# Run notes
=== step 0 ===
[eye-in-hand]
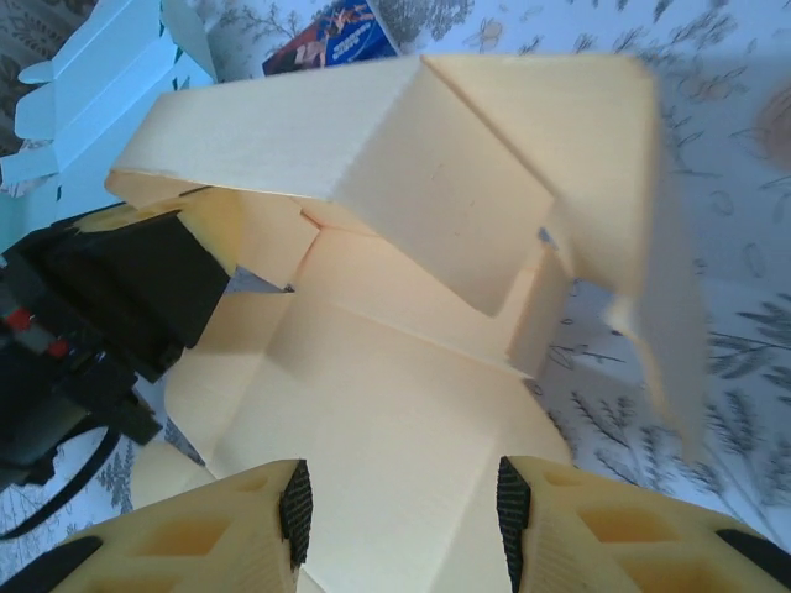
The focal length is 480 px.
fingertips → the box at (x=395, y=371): 12 cm
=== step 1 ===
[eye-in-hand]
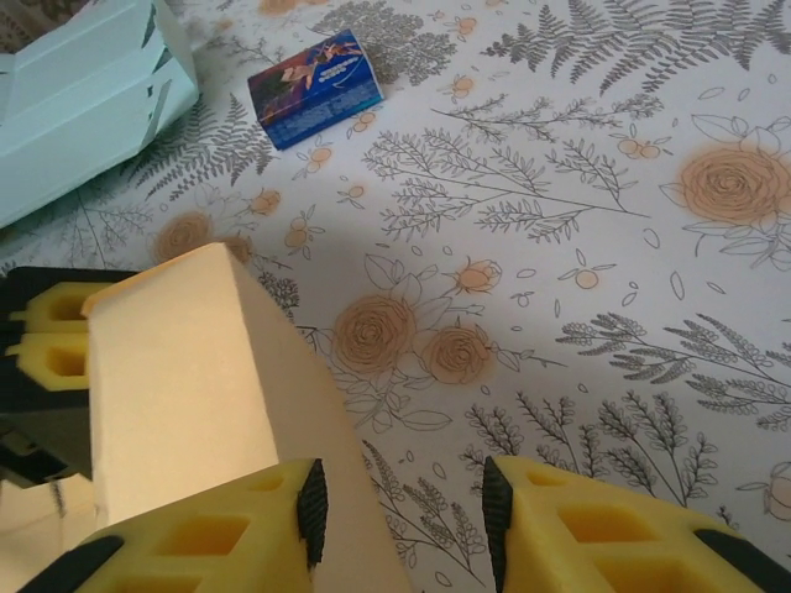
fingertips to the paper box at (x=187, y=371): 6 cm
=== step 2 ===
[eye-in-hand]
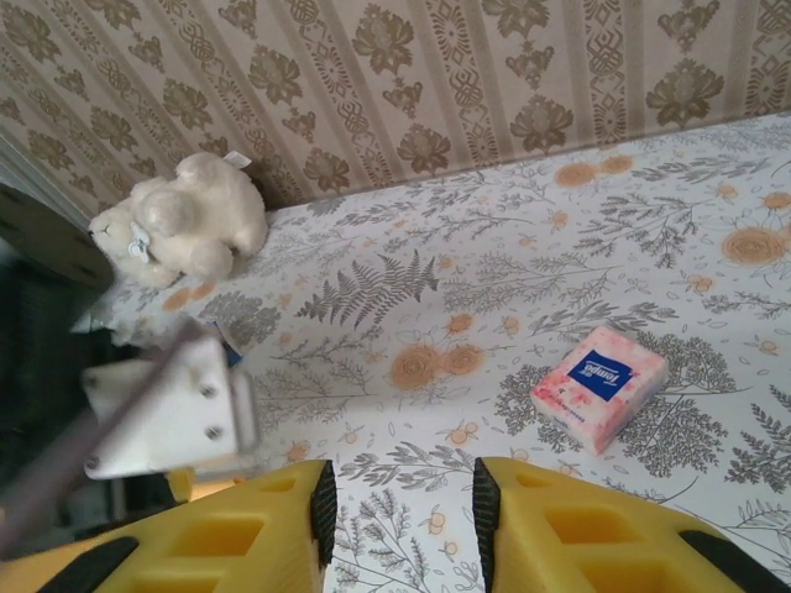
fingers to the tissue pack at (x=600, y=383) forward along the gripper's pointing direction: 19 cm
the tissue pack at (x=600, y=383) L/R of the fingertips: right
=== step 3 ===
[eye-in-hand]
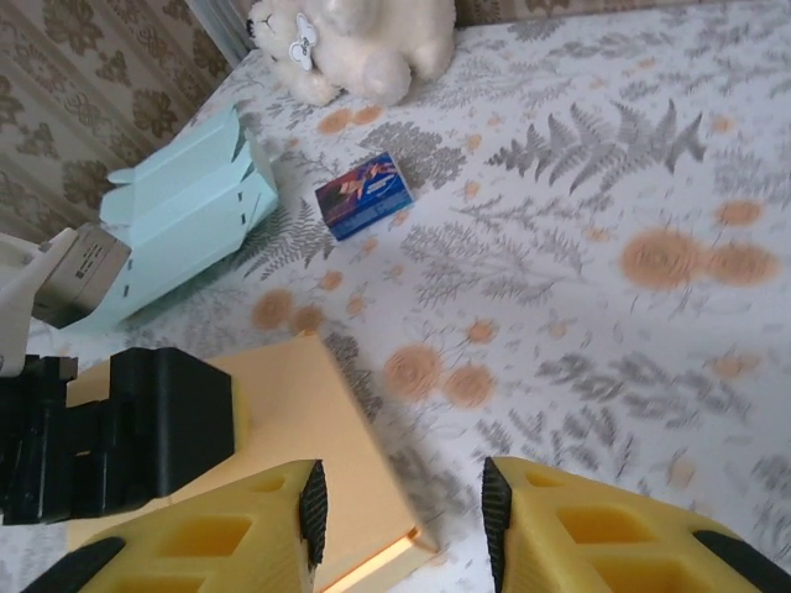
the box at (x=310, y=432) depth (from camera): 26 cm
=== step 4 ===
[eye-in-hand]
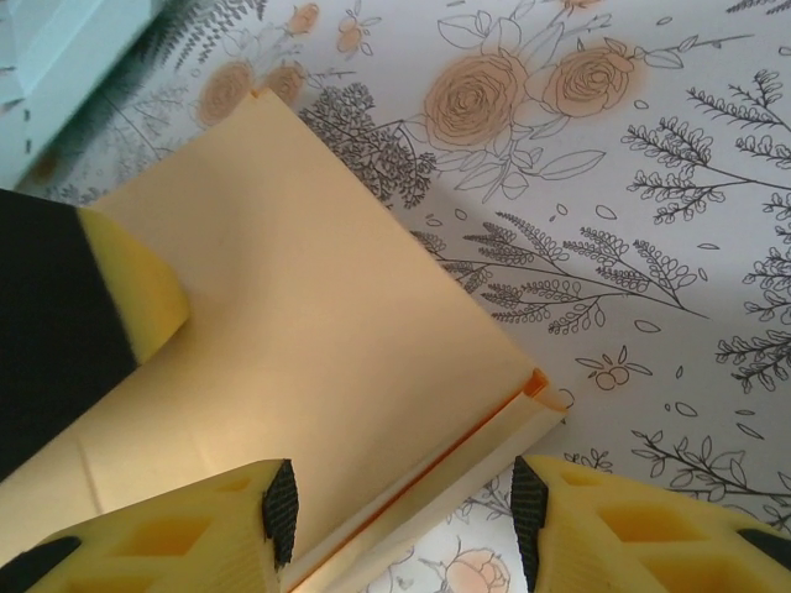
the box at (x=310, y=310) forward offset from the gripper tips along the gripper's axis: 4 cm
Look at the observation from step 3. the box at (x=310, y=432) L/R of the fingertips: left
